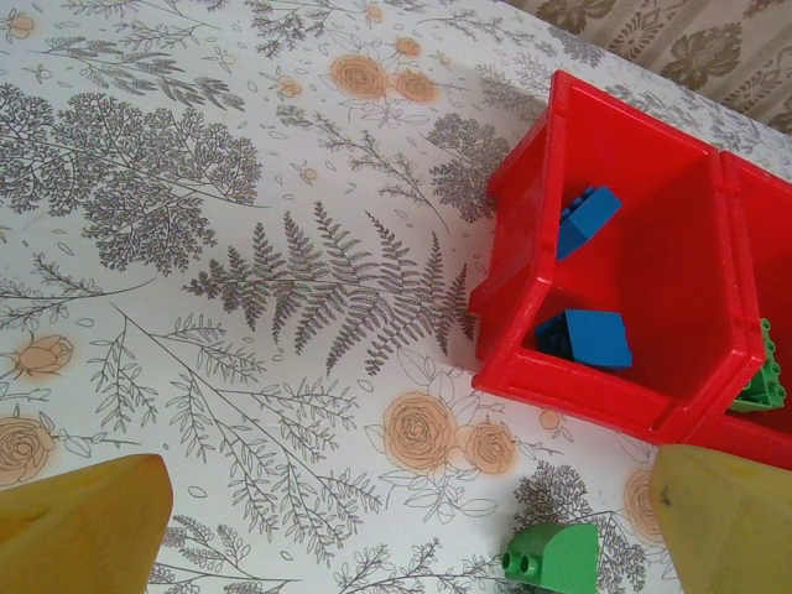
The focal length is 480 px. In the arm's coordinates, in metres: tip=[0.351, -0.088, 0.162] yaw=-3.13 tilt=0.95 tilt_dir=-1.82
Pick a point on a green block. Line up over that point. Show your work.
Green block: pixel (551, 563)
Where the gripper would land: (297, 508)
Error right in the image: about 0.110 m
Error up in the image: about -0.024 m
Image right, in the arm's axes = (cos(yaw), sin(yaw)) = (cos(-3.13), sin(-3.13)) = (-1.000, -0.012)
Image up, in the arm's axes = (-sin(yaw), cos(yaw)) = (0.012, -1.000)
Move = error right * image right + error up * image up = 0.110 * (-1.000, -0.012) + (-0.024) * (0.012, -1.000) = (-0.110, 0.023) m
New position = tip + move = (0.351, -0.088) + (-0.110, 0.023) = (0.241, -0.065) m
Distance to move = sqrt((-0.110)^2 + 0.023^2) = 0.112 m
Already lined up (within 0.02 m)? 0.112 >= 0.02, so no
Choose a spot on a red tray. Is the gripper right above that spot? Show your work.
Red tray: pixel (620, 384)
Where the gripper would land: (297, 508)
Error right in the image: about 0.152 m
Error up in the image: about 0.056 m
Image right, in the arm's axes = (cos(yaw), sin(yaw)) = (cos(-3.13), sin(-3.13)) = (-1.000, -0.012)
Image up, in the arm's axes = (-sin(yaw), cos(yaw)) = (0.012, -1.000)
Move = error right * image right + error up * image up = 0.152 * (-1.000, -0.012) + 0.056 * (0.012, -1.000) = (-0.151, -0.058) m
New position = tip + move = (0.351, -0.088) + (-0.151, -0.058) = (0.200, -0.146) m
Distance to move = sqrt((-0.151)^2 + (-0.058)^2) = 0.162 m
Lined up (within 0.02 m)? 0.162 >= 0.02, so no
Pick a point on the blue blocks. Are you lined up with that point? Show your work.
Blue blocks: pixel (594, 338)
Where the gripper would land: (297, 508)
Error right in the image: about 0.150 m
Error up in the image: about 0.085 m
Image right, in the arm's axes = (cos(yaw), sin(yaw)) = (cos(-3.13), sin(-3.13)) = (-1.000, -0.012)
Image up, in the arm's axes = (-sin(yaw), cos(yaw)) = (0.012, -1.000)
Move = error right * image right + error up * image up = 0.150 * (-1.000, -0.012) + 0.085 * (0.012, -1.000) = (-0.149, -0.087) m
New position = tip + move = (0.351, -0.088) + (-0.149, -0.087) = (0.202, -0.175) m
Distance to move = sqrt((-0.149)^2 + (-0.087)^2) = 0.173 m
Lined up (within 0.02 m)? 0.173 >= 0.02, so no
